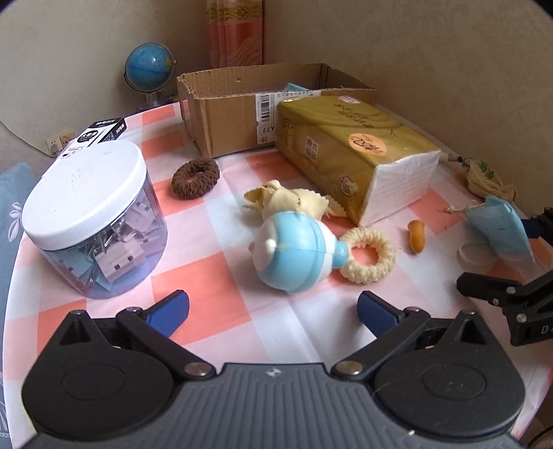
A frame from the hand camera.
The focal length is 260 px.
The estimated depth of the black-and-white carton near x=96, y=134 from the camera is 290 millimeters.
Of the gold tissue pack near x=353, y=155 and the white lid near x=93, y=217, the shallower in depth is the white lid.
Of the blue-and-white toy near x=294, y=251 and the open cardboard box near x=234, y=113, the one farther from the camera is the open cardboard box.
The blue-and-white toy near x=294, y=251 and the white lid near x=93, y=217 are 108 millimeters apart.
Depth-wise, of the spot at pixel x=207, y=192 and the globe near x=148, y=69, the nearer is the spot at pixel x=207, y=192.
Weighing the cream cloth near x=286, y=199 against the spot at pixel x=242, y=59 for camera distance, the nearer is the cream cloth near x=286, y=199.
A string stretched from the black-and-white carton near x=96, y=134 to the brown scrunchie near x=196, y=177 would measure 214 millimeters.
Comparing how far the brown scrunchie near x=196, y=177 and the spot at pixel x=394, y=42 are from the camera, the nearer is the brown scrunchie near x=196, y=177.
